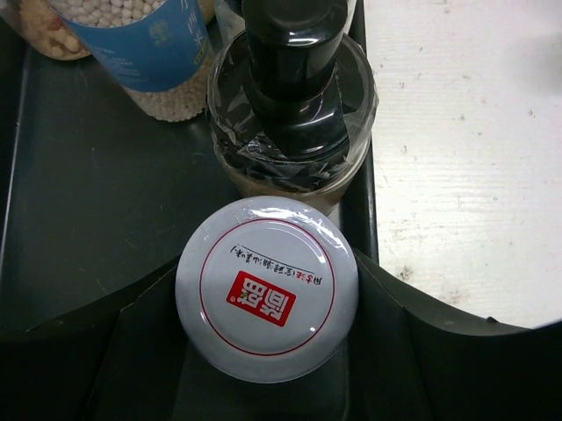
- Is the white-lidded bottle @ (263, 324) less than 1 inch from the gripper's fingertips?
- no
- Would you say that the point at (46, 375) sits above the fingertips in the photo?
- no
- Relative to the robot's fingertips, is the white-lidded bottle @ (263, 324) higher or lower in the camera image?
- lower
